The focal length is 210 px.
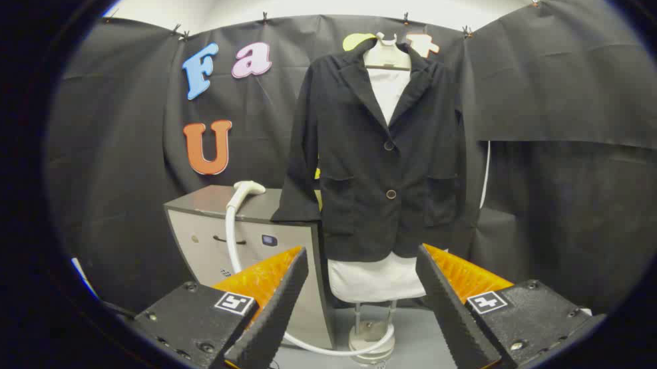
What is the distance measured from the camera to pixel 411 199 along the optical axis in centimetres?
49.4

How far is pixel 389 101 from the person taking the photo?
1.609 feet

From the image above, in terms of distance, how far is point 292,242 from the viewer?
565mm

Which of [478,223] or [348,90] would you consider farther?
[478,223]

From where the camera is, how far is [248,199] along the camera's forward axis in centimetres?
70.7

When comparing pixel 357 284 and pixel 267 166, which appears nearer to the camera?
pixel 357 284

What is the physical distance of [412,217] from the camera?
0.500m

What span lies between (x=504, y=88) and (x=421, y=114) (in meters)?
0.608

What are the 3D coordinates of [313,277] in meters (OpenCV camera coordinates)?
(-0.057, 0.333, 0.610)

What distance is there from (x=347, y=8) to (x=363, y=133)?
3.365ft

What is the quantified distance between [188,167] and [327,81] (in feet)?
3.179

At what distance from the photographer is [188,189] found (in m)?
1.037

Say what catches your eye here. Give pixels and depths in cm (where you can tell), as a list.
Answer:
- grey cabinet (201,229): 56.9 cm
- mannequin stand (372,341)
- floor (425,349)
- dark blazer (385,156): 48.3 cm

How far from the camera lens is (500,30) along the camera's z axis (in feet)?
1.502

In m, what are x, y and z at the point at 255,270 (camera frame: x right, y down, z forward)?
(-0.044, 0.057, 0.109)

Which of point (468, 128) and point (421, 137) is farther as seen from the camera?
point (468, 128)

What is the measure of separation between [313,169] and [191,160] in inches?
32.96

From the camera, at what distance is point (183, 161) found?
3.284ft
